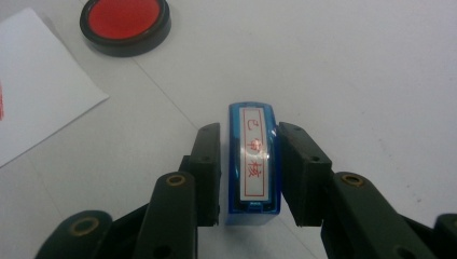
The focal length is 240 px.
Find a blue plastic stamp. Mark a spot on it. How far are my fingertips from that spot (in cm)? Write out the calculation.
Where the fingertips would meet: at (246, 142), depth ≈ 11.2 cm
Blue plastic stamp: at (254, 167), depth ≈ 8.4 cm
Forward = object depth - fingertip depth = 8.4 - 11.2 = -2.8 cm
Right of the fingertips ≈ 0.1 cm
Down from the fingertips ≈ 0.7 cm
Total distance = √(forward² + right² + down²) = √((-2.8)² + 0.1² + 0.7²) = 2.9 cm
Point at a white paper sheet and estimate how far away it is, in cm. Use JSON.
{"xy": [51, 93], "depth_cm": 16.4}
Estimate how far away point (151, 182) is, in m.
0.141
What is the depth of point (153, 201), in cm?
6.1
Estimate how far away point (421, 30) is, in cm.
20.1
